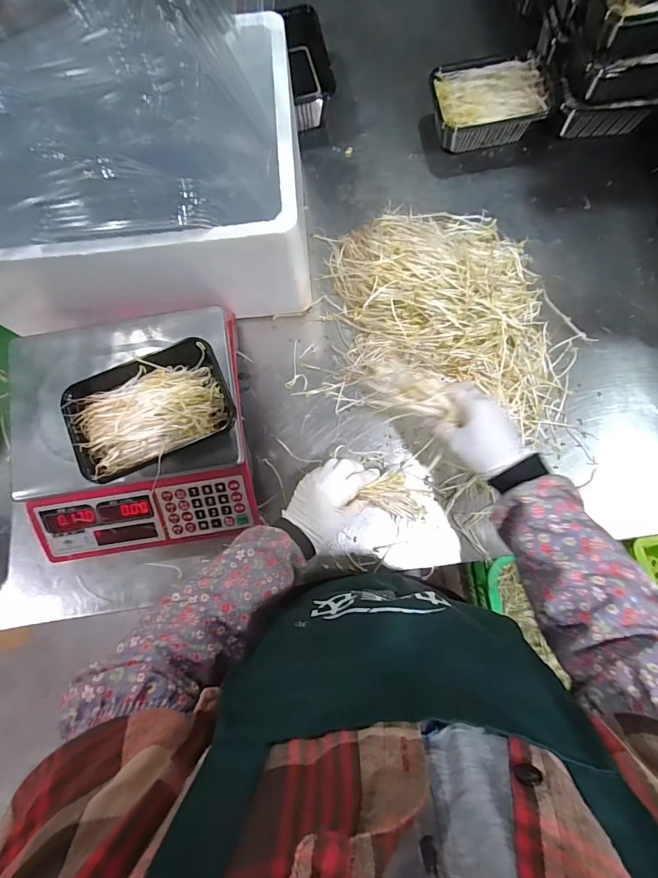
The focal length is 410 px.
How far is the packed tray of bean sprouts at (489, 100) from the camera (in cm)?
67.4
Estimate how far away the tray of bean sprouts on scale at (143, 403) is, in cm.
48.5
